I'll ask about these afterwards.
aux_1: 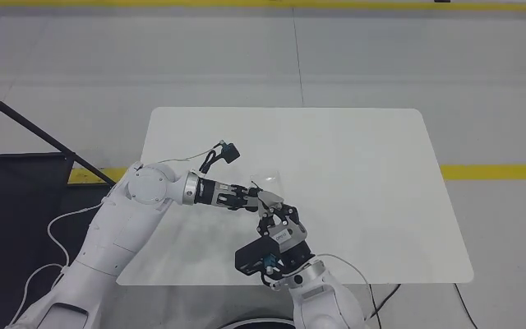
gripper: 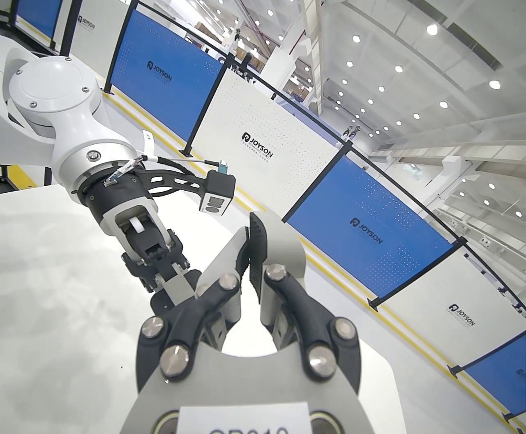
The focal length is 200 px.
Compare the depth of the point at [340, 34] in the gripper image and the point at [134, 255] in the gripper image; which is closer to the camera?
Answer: the point at [134, 255] in the gripper image
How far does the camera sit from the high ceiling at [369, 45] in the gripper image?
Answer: ~3.57 m
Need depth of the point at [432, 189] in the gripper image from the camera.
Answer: ~3.75 m
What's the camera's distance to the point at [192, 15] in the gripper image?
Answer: ~4.06 m
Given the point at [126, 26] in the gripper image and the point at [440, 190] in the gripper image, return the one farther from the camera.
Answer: the point at [440, 190] in the gripper image
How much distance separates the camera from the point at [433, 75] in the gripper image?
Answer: ~3.22 m
